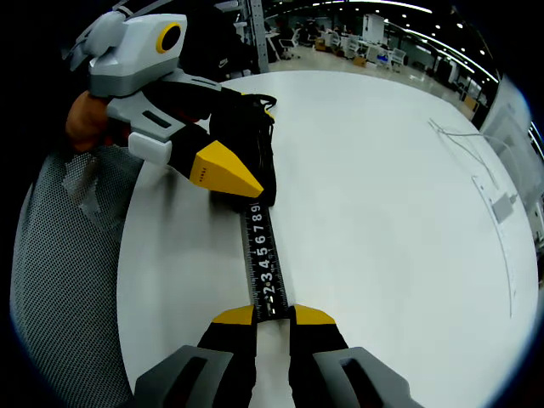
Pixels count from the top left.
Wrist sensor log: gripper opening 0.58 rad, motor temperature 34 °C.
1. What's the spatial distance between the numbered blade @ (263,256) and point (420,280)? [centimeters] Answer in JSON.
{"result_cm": 14.7}
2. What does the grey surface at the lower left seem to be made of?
It seems to be made of woven mesh fabric.
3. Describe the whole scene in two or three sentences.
A black measuring strip with white numbers lies over a white table, with gripper fingers at its near end and another grey, black and yellow gripper at its far end. A hand is at the left, next to a grey mesh surface. Behind the table is a large room with desks, chairs and bright ceiling lights.
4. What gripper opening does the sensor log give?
The log gives a gripper opening of 0.58 rad.
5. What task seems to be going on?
Two grippers seem to be pulling out or handling a tape measure over a table.
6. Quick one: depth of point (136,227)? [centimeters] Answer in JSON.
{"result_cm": 16.9}
